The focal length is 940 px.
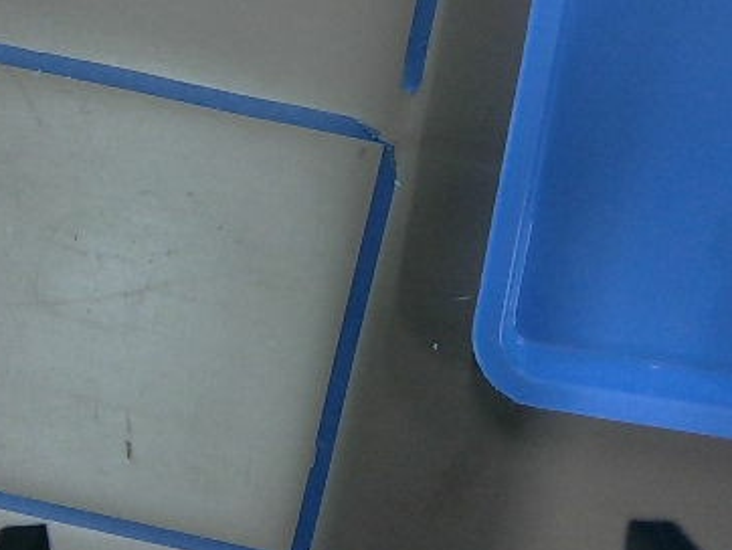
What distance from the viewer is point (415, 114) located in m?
0.470

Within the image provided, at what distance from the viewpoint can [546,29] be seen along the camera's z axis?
432 millimetres

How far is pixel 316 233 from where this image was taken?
48.2 cm

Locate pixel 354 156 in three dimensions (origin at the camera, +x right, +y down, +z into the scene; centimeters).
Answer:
(-0.6, -6.0, 47.3)

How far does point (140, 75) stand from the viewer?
1.510 ft

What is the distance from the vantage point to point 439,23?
46.0cm

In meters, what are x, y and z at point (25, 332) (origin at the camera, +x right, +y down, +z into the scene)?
(-0.181, 0.031, 0.489)

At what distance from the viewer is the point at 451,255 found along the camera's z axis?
48.7 cm

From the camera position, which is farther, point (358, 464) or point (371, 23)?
point (358, 464)

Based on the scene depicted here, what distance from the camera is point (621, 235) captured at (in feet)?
1.595

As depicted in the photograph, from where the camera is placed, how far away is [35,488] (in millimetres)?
509

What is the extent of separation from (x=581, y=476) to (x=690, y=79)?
0.693 feet

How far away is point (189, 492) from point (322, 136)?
8.10 inches

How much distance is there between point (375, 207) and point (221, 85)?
0.100 m

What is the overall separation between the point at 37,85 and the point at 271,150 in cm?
12.5

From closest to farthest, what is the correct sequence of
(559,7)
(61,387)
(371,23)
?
(559,7) → (371,23) → (61,387)

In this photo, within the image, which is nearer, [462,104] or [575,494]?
[462,104]

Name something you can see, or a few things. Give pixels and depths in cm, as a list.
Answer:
- tray (528, 352): 49.0 cm
